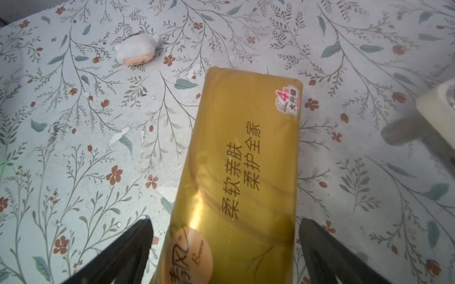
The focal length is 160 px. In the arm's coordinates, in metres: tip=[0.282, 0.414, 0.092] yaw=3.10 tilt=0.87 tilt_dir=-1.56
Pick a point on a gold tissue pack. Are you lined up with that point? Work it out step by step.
Gold tissue pack: at (229, 238)
Where the gripper would land if lowered straight down: (226, 229)
Gap right in the image ≈ 0.002 m
Gap up in the image ≈ -0.004 m
Image right, in the arm's axes = (cos(yaw), sin(yaw)) = (cos(3.10), sin(3.10)) = (-0.999, 0.042)
Image up, in the arm's axes = (-sin(yaw), cos(yaw)) = (-0.042, -0.999)
Move = gap right · image right + gap up · image up = 0.002 · (-0.999, 0.042) + (-0.004) · (-0.042, -0.999) = (-0.002, 0.004) m
Target = tip + move = (0.282, 0.414) + (-0.002, 0.004) = (0.280, 0.418) m
Distance to move = √((-0.002)² + 0.004²) = 0.004 m
Lined up (within 0.02 m)? 0.004 < 0.02, so yes
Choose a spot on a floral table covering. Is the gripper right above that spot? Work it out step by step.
Floral table covering: at (98, 119)
Where the gripper would land if lowered straight down: (226, 229)
Gap right in the image ≈ -0.176 m
Gap up in the image ≈ 0.113 m
Image right, in the arm's axes = (cos(yaw), sin(yaw)) = (cos(3.10), sin(3.10)) = (-0.999, 0.042)
Image up, in the arm's axes = (-sin(yaw), cos(yaw)) = (-0.042, -0.999)
Move = gap right · image right + gap up · image up = -0.176 · (-0.999, 0.042) + 0.113 · (-0.042, -0.999) = (0.171, -0.120) m
Target = tip + move = (0.282, 0.414) + (0.171, -0.120) = (0.453, 0.294) m
Distance to move = √(0.171² + (-0.120)²) = 0.209 m
Lined up (within 0.02 m)? 0.209 ≥ 0.02, so no
